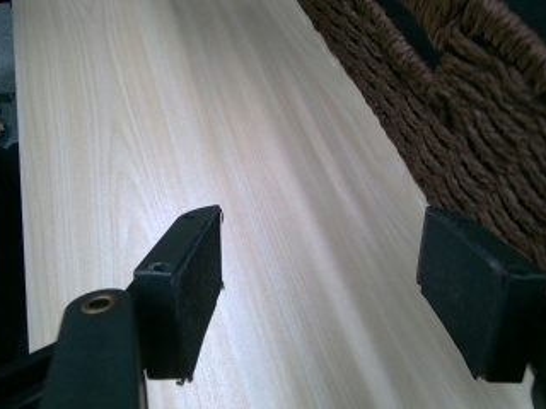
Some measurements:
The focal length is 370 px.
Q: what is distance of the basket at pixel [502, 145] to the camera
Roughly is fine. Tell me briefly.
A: Approximately 14 cm.
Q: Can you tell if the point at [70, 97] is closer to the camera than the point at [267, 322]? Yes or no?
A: No
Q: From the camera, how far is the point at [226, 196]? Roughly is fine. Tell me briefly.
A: I'd estimate 24 cm.
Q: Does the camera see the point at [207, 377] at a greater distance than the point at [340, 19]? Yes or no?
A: No
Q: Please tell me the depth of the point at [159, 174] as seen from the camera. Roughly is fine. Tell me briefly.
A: The point at [159, 174] sits about 25 cm away.
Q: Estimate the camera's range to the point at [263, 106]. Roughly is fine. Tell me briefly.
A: Close to 27 cm.
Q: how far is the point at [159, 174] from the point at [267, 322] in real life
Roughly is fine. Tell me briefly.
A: Somewhere around 12 cm.
